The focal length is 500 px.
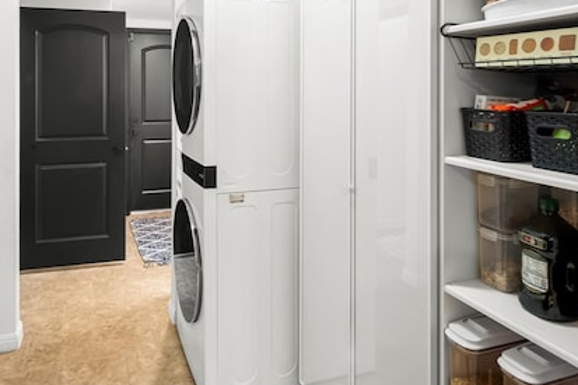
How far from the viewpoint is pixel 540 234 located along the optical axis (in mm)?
1269

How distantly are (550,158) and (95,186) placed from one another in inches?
140

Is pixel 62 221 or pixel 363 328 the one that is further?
pixel 62 221

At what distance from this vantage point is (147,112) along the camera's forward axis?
5.84 meters

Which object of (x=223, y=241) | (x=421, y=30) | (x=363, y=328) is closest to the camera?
(x=421, y=30)

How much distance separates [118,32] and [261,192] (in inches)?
98.0

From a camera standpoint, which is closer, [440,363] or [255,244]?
[440,363]

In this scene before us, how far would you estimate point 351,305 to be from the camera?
1834 mm

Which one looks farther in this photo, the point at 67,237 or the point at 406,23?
the point at 67,237

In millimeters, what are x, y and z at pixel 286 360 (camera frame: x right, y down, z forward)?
(-19, 771, 2341)

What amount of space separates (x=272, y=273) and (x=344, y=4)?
3.80ft

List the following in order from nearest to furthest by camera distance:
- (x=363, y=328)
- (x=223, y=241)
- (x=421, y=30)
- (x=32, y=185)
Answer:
(x=421, y=30)
(x=363, y=328)
(x=223, y=241)
(x=32, y=185)

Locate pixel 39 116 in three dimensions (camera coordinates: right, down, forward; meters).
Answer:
(-1.96, -0.59, 3.74)

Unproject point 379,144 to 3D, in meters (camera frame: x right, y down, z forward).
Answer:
(0.28, -0.15, 1.63)

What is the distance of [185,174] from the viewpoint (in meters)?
2.43

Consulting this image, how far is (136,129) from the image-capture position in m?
5.83

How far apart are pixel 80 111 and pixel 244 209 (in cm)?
238

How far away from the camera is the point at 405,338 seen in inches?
61.5

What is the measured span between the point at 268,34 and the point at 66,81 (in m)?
2.37

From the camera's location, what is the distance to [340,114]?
6.05ft

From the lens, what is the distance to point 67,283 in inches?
144

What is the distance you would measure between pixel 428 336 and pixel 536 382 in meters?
0.29

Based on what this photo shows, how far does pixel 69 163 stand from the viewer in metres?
3.89
